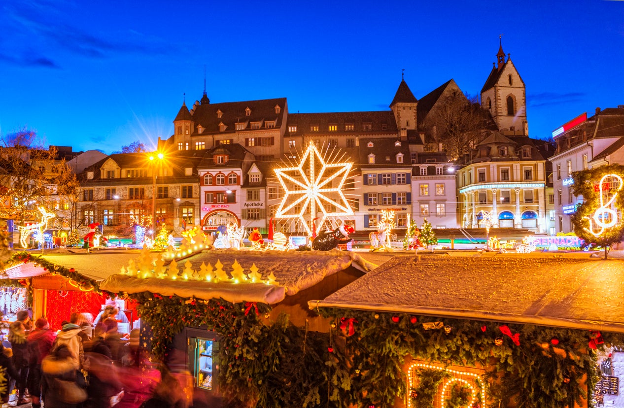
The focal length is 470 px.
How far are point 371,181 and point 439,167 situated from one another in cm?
733

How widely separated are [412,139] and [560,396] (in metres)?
57.0

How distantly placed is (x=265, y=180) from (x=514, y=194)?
2665 cm

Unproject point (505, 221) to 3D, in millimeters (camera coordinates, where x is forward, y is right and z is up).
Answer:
(50062, 20442, -1849)

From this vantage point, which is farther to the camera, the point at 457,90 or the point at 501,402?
the point at 457,90

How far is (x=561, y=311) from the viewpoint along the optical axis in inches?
179

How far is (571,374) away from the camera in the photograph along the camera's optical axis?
4.60 metres

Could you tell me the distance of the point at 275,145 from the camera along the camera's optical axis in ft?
208

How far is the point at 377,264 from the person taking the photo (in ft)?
29.0

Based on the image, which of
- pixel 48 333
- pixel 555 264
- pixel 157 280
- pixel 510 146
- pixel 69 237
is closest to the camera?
pixel 555 264

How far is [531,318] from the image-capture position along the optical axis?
4.49m

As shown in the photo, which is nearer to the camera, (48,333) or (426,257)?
(426,257)

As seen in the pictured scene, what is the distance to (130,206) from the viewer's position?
176ft

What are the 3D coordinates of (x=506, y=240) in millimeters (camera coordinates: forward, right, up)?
(38469, 15828, -2982)

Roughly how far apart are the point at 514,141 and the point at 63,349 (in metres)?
59.1

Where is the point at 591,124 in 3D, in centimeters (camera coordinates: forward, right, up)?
(3759, 2220, 632)

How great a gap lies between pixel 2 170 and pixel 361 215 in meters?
32.4

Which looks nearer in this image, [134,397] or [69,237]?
[134,397]

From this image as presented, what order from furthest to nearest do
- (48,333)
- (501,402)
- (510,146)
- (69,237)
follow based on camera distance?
(510,146), (69,237), (48,333), (501,402)

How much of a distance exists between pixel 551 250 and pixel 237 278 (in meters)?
22.3

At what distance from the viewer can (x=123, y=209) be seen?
54.4m

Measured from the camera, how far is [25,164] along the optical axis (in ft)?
90.0

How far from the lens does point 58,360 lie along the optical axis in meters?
7.02
